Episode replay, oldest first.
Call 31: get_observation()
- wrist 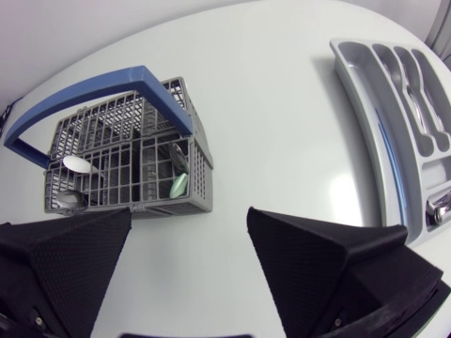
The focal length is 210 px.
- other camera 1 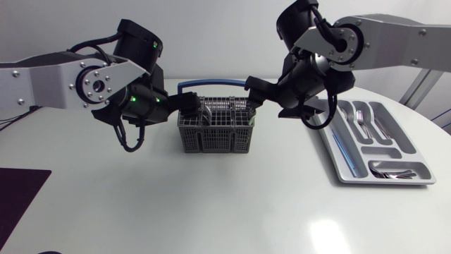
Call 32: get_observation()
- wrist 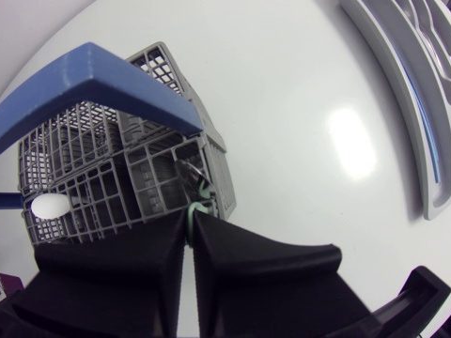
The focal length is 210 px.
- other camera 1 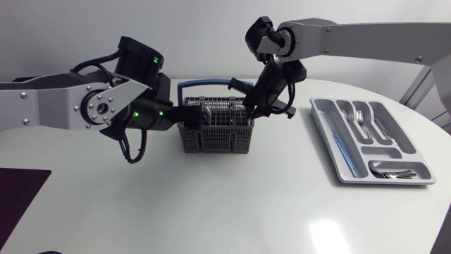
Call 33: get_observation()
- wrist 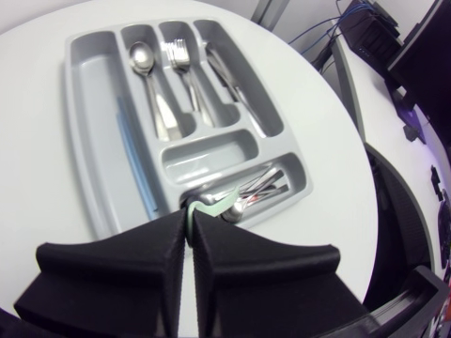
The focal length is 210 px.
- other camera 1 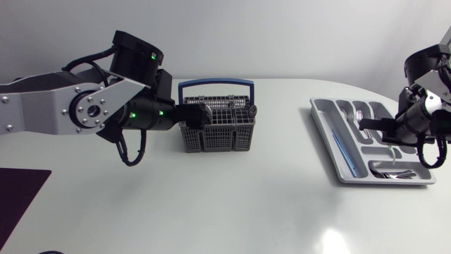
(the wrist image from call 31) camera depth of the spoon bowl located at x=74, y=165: 192 mm
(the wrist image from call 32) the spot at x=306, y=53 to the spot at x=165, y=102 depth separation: 149 mm
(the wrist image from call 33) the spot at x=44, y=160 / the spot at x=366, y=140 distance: 665 mm
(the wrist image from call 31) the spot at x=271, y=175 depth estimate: 306 mm
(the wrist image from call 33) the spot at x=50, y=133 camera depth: 225 mm
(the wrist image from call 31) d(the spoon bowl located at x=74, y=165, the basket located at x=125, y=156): 61 mm
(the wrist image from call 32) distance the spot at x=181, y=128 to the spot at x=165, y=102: 23 mm
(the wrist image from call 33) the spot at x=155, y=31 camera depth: 280 mm
